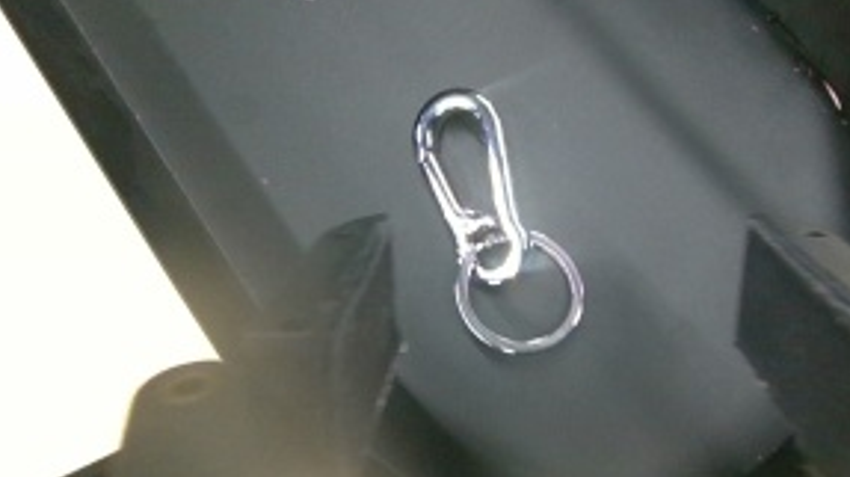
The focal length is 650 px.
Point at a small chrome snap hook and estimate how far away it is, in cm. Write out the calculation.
Location: (484, 229)
Edges: (423, 109), (546, 346)
Apparent size = sqrt((546 - 423)**2 + (346 - 109)**2) = 267 px
Real size ~ 6.7 cm
Depth = focal length * real size / apparent size = 650 * 6.7 / 267 = 16.3 cm
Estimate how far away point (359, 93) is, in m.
0.167
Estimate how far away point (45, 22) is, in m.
0.172
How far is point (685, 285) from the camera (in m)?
0.157
